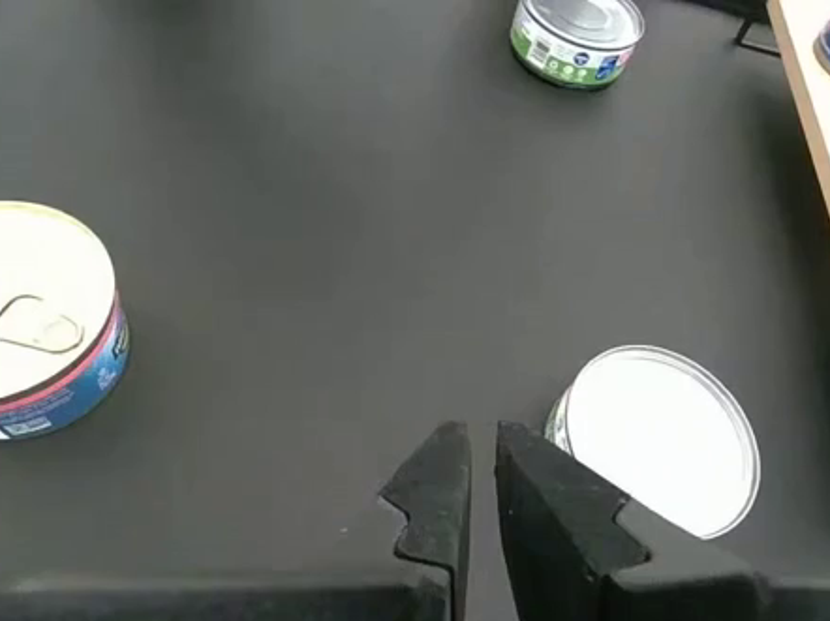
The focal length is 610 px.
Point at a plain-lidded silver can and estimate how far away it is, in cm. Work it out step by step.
Pixel: (575, 36)
Edge pixels: (513, 45), (635, 45)
Apparent size = 635 - 513 = 122 px
Real size ≈ 7.9 cm
Distance = focal length · real size / apparent size = 610 · 7.9 / 122 = 39.5 cm
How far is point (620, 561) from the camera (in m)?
0.061
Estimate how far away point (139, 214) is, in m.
0.295
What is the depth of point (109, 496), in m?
0.229
